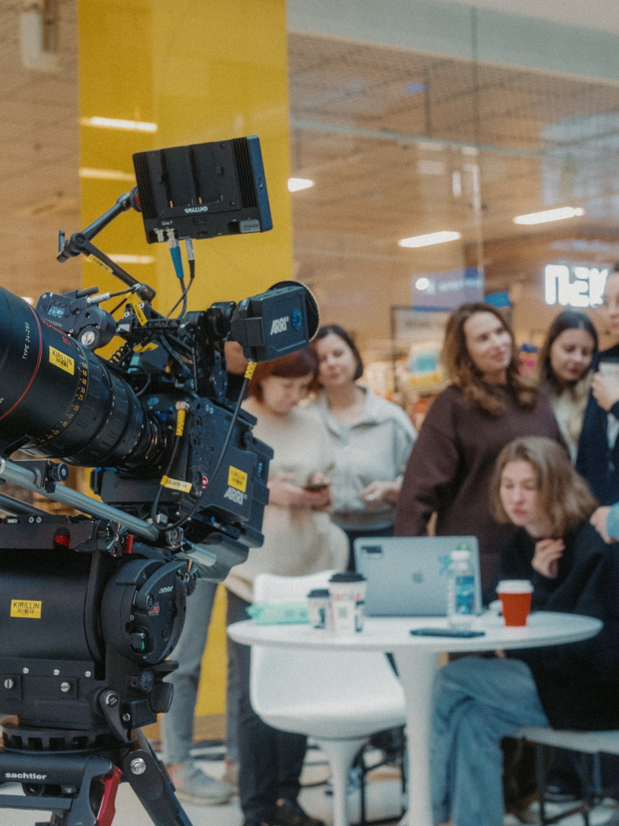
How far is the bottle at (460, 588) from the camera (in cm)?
326.6
